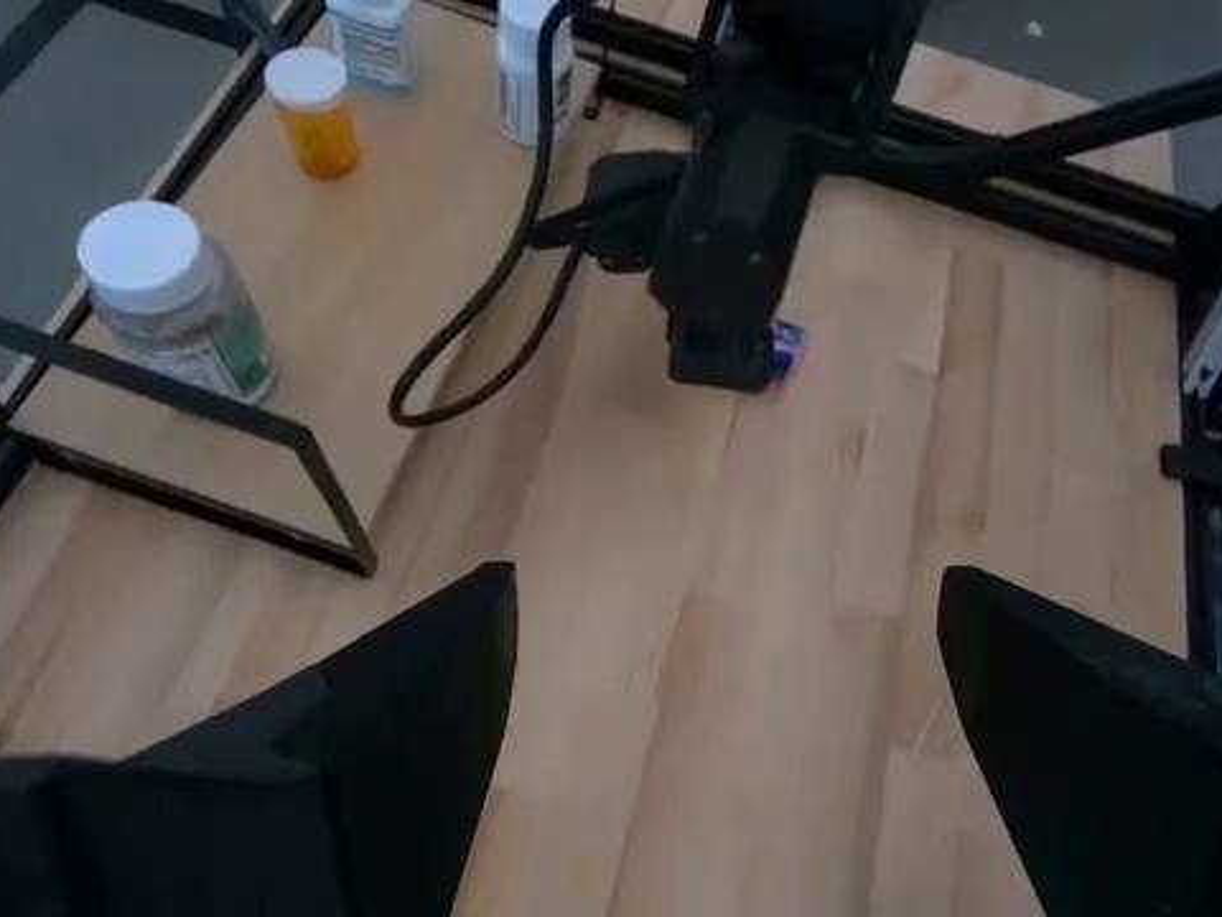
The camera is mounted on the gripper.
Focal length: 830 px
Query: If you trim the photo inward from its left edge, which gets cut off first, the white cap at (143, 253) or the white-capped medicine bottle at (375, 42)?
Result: the white cap
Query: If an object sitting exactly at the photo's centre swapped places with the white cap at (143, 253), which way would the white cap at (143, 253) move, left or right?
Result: right
